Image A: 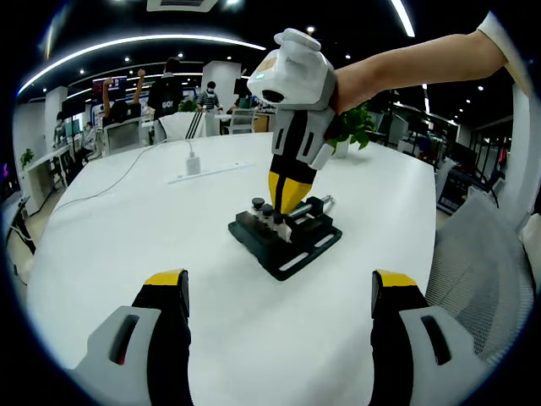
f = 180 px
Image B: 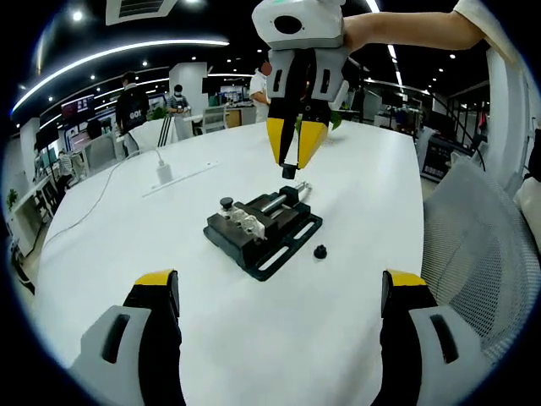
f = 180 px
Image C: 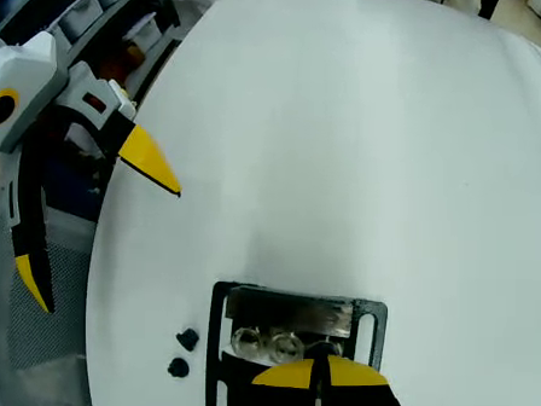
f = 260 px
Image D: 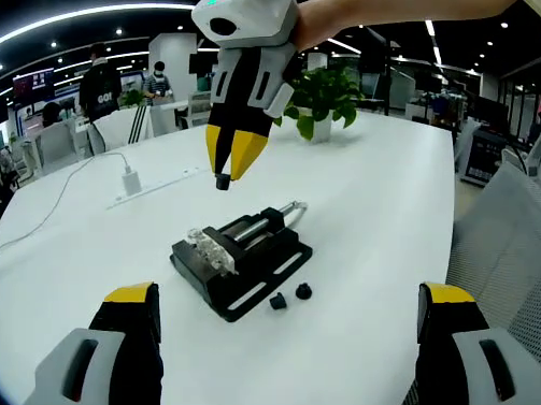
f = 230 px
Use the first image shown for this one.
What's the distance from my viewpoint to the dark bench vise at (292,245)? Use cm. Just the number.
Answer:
24.5
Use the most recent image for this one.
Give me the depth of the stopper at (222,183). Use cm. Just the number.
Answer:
21.2
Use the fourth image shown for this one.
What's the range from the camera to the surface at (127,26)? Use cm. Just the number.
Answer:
303.4
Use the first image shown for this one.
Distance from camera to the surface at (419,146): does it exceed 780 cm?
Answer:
nope
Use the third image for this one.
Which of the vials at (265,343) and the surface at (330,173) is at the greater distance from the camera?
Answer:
surface at (330,173)
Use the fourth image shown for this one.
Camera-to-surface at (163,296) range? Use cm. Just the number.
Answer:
24.0
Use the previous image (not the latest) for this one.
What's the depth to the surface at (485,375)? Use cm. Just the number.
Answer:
12.0
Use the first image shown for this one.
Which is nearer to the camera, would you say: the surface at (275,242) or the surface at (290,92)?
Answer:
surface at (290,92)
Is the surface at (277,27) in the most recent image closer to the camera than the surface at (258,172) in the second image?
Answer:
yep
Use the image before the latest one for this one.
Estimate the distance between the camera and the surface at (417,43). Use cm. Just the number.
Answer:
25.6
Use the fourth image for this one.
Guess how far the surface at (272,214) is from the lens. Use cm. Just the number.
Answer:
31.3
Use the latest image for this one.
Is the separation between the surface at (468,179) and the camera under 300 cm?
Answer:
yep
